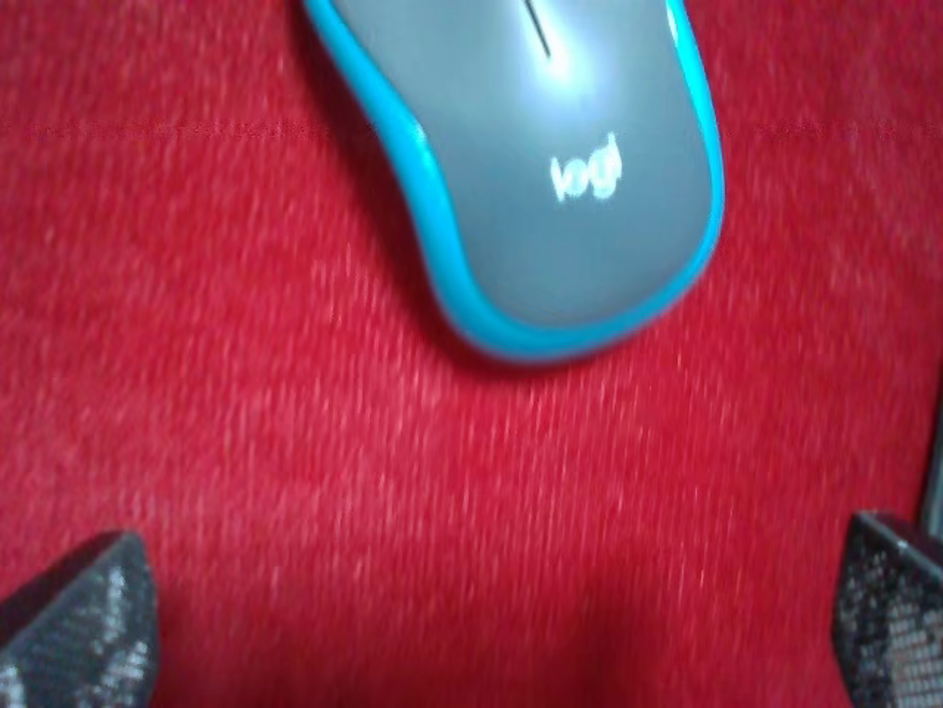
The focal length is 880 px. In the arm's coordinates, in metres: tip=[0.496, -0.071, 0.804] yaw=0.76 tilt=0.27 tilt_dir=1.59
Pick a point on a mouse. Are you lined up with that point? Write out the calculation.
Mouse: pixel (548, 133)
Where the gripper would land: (433, 451)
Gap right in the picture ≈ 0.013 m
Gap up in the picture ≈ 0.061 m
Picture right, in the arm's axes = (cos(yaw), sin(yaw)) = (cos(0.76), sin(0.76)) = (0.725, 0.689)
Picture up, in the arm's axes = (-sin(yaw), cos(yaw)) = (-0.689, 0.725)
Move = gap right × picture right + gap up × picture up = 0.013 × (0.725, 0.689) + 0.061 × (-0.689, 0.725) = (-0.033, 0.053) m
New position = tip + move = (0.496, -0.071) + (-0.033, 0.053) = (0.463, -0.018) m
Length of the move = √((-0.033)² + 0.053²) = 0.062 m
Lined up (within 0.02 m)? 0.062 ≥ 0.02, so no
